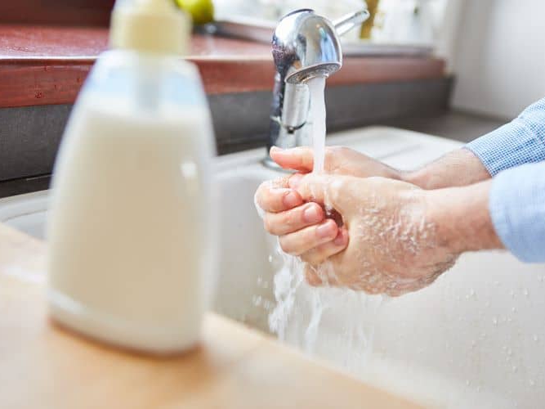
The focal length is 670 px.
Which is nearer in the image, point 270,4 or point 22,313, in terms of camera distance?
point 22,313

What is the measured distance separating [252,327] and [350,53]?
0.58 m

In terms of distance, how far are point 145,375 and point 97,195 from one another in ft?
0.28

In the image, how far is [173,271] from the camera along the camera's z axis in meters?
0.31

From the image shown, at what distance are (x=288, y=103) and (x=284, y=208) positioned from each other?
7.7 inches

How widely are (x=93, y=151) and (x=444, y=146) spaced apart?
2.95ft

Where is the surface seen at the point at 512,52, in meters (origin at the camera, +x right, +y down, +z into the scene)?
(0.56, -0.35, 1.56)

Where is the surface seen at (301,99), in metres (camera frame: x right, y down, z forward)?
(0.04, -0.13, 0.84)

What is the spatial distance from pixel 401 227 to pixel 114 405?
1.14 feet

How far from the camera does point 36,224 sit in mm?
628

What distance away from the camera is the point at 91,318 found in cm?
32

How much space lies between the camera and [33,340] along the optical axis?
325mm

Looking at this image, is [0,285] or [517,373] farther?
[517,373]

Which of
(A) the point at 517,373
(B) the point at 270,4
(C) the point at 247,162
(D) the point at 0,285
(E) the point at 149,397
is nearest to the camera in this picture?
(E) the point at 149,397

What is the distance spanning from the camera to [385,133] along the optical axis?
1193mm

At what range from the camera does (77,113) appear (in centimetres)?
32

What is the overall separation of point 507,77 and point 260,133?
0.80m

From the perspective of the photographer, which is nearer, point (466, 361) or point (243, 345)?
point (243, 345)

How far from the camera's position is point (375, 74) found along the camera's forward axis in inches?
50.2

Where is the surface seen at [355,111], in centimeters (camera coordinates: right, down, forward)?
(15, -17, 125)

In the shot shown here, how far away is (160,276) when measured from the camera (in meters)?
0.31

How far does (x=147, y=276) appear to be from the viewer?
31cm

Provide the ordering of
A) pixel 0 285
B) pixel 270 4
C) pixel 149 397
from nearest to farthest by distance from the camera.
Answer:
pixel 149 397 → pixel 0 285 → pixel 270 4
